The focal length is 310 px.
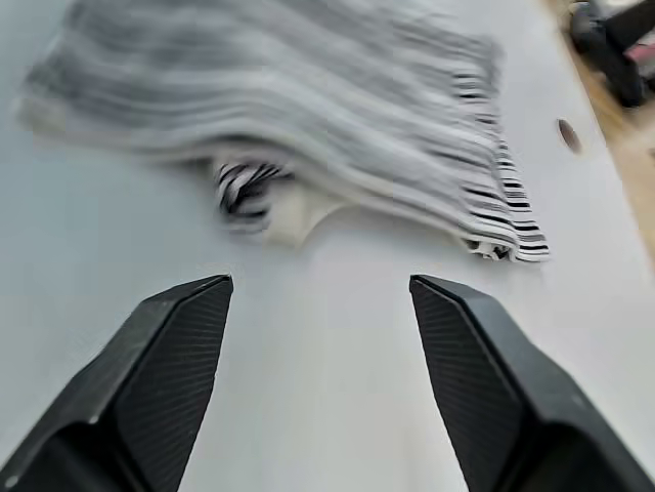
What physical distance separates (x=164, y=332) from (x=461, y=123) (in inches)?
9.96

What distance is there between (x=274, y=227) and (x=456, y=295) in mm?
93

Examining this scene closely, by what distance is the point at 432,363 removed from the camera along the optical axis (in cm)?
8.6

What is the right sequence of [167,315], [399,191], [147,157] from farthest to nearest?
[399,191] → [147,157] → [167,315]

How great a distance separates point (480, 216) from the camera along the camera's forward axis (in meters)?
0.206

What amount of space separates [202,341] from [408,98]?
0.215 meters

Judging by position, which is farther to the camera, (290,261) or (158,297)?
(290,261)

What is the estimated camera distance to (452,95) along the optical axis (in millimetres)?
249

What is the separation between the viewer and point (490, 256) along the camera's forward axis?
8.52 inches

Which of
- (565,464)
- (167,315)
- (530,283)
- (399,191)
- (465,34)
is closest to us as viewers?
(565,464)

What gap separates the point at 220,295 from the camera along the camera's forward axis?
93 mm

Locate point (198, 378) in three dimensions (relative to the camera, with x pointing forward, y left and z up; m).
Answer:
(0.077, 0.032, -0.028)

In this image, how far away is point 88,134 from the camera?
4.81 inches

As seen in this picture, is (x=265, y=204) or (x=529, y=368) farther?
(x=265, y=204)

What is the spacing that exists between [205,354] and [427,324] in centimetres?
6.1

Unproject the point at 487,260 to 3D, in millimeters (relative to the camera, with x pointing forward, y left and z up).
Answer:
(215, -112, 2)

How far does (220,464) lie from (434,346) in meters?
0.084

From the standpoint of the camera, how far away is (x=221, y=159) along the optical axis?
13.8 centimetres

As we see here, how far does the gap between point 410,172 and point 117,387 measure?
0.177m

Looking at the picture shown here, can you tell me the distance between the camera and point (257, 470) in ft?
0.368

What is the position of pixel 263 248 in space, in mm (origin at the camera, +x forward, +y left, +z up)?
(140, 28, 7)

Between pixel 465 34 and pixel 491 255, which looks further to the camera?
pixel 465 34

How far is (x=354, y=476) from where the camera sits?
0.419 ft
